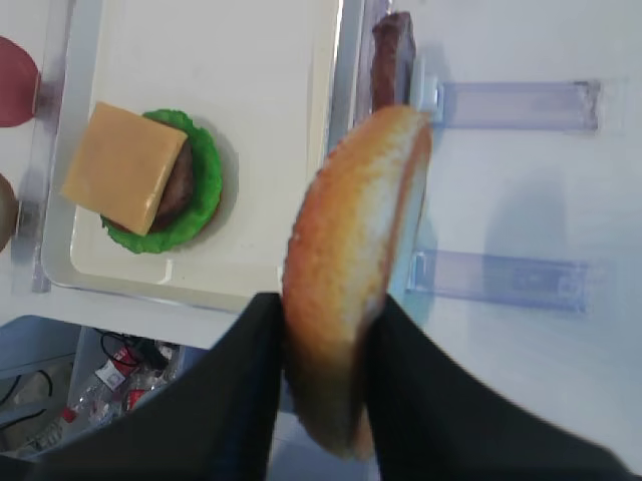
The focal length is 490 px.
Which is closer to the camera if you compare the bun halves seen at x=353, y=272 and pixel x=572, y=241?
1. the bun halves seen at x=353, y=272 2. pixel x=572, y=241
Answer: 1
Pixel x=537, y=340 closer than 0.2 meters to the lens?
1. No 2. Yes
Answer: 1
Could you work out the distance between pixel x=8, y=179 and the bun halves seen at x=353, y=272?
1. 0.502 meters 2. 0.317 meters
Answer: 1
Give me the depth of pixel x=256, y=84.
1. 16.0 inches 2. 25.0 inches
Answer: 1
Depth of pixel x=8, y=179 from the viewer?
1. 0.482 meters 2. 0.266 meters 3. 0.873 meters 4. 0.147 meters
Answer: 1
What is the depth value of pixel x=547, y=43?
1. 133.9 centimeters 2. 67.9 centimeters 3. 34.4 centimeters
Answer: 3
